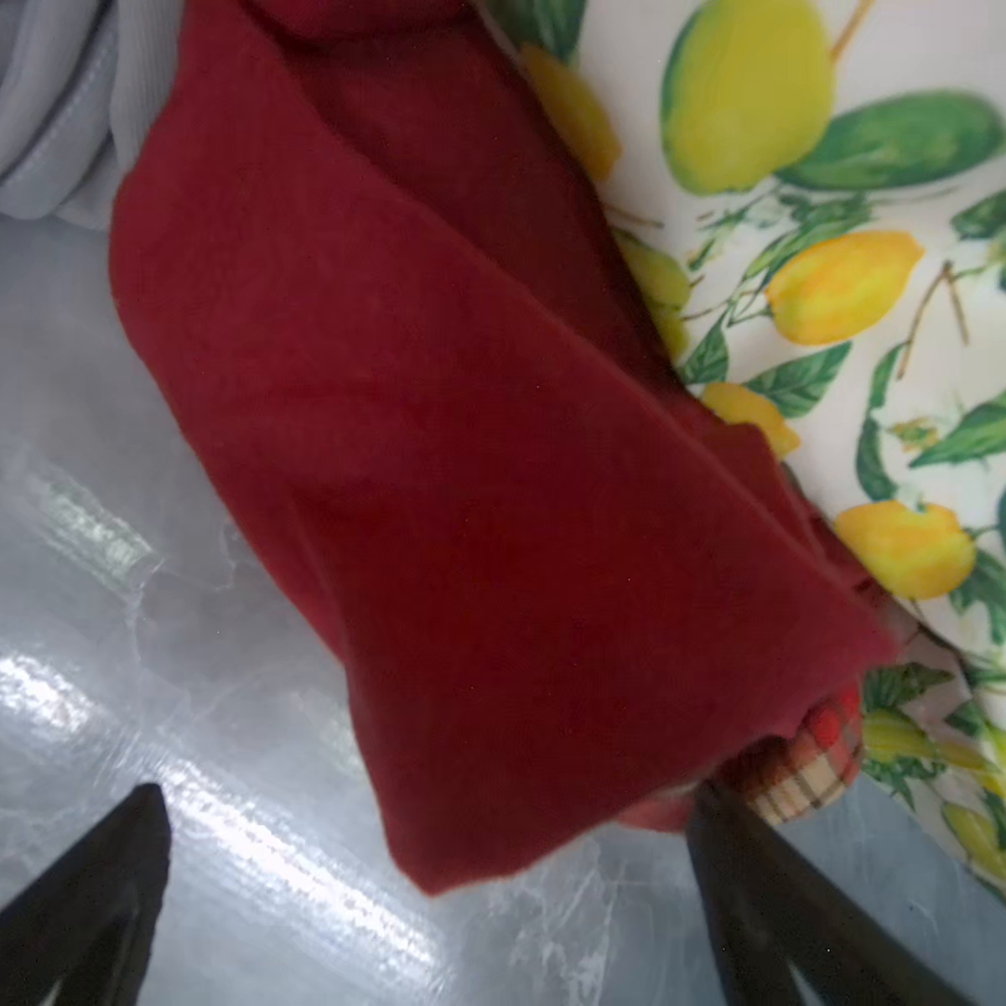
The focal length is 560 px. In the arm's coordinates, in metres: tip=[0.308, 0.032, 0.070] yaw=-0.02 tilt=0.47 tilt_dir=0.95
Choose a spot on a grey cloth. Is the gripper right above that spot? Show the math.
Grey cloth: pixel (7, 99)
Where the gripper would land: (365, 679)
Offset right in the image ≈ -0.065 m
Offset up in the image ≈ 0.114 m
Image right, in the arm's axes = (cos(yaw), sin(yaw)) = (cos(-0.02), sin(-0.02)) = (1.000, -0.020)
Image up, in the arm's axes = (-sin(yaw), cos(yaw)) = (0.020, 1.000)
Move = offset right × image right + offset up × image up = -0.065 × (1.000, -0.020) + 0.114 × (0.020, 1.000) = (-0.063, 0.115) m
Target = tip + move = (0.308, 0.032) + (-0.063, 0.115) = (0.245, 0.147) m
Distance to move = √((-0.063)² + 0.115²) = 0.131 m
Lined up (within 0.02 m)? 0.131 ≥ 0.02, so no
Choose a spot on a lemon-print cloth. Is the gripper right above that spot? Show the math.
Lemon-print cloth: pixel (930, 204)
Where the gripper would land: (365, 679)
Offset right in the image ≈ 0.074 m
Offset up in the image ≈ 0.092 m
Image right, in the arm's axes = (cos(yaw), sin(yaw)) = (cos(-0.02), sin(-0.02)) = (1.000, -0.020)
Image up, in the arm's axes = (-sin(yaw), cos(yaw)) = (0.020, 1.000)
Move = offset right × image right + offset up × image up = 0.074 × (1.000, -0.020) + 0.092 × (0.020, 1.000) = (0.076, 0.091) m
Target = tip + move = (0.308, 0.032) + (0.076, 0.091) = (0.384, 0.123) m
Distance to move = √(0.076² + 0.091²) = 0.119 m
Lined up (within 0.02 m)? 0.119 ≥ 0.02, so no
